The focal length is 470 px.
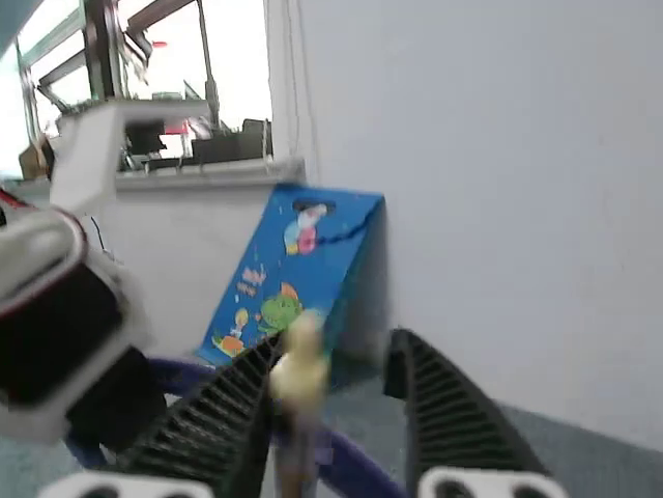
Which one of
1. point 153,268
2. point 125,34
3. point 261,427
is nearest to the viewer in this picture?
point 261,427

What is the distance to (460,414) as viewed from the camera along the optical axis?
92 millimetres

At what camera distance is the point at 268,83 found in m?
0.648

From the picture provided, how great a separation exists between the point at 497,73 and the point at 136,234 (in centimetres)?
80.9

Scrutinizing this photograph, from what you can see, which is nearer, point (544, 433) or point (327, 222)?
point (544, 433)

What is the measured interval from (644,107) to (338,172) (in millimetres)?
325

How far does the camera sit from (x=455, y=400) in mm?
96

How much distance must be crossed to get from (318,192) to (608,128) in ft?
1.074

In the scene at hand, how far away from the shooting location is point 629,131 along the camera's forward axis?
37.1cm

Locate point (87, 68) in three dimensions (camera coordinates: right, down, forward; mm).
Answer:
(-823, -584, 1517)

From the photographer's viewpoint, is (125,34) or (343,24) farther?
(125,34)

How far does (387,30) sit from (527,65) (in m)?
0.166

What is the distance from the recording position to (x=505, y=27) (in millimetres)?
424

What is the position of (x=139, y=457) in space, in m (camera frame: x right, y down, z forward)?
(-0.033, 0.033, 0.076)

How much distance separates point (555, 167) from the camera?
0.412 meters

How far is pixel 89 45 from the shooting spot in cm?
145.9

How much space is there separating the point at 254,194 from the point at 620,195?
0.480 metres

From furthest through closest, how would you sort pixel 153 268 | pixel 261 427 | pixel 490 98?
pixel 153 268, pixel 490 98, pixel 261 427

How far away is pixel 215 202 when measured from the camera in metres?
0.770

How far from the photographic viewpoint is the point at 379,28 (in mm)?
516

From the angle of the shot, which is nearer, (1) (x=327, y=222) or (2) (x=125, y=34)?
(1) (x=327, y=222)

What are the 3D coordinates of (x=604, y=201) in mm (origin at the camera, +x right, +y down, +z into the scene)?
(219, -40, 390)

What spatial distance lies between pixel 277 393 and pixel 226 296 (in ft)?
1.782
